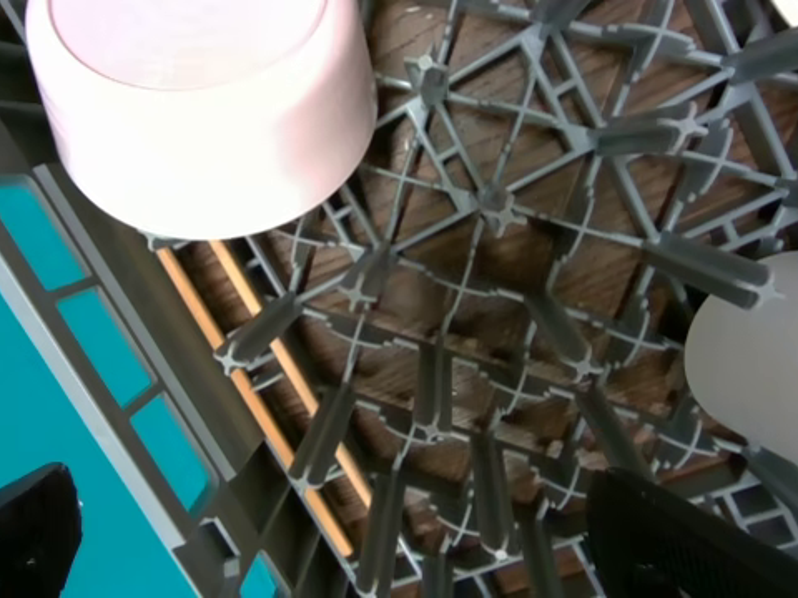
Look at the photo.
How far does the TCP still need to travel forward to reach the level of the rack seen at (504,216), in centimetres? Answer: ~14.0 centimetres
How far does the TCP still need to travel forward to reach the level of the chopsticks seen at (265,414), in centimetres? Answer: ~15.0 centimetres
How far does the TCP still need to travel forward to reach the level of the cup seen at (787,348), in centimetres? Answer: ~7.4 centimetres
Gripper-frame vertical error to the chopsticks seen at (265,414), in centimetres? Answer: Down by 9.5 centimetres
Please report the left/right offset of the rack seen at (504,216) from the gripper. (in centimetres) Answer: Right by 6.9 centimetres
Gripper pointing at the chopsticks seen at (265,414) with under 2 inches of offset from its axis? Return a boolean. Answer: False
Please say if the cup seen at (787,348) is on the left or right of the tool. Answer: Right
